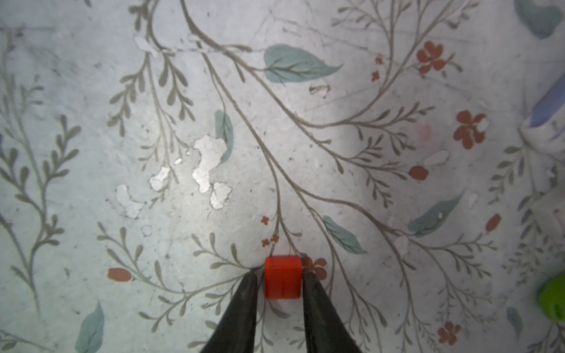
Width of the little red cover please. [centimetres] 1.8 centimetres
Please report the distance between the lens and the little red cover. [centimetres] 9.1 centimetres
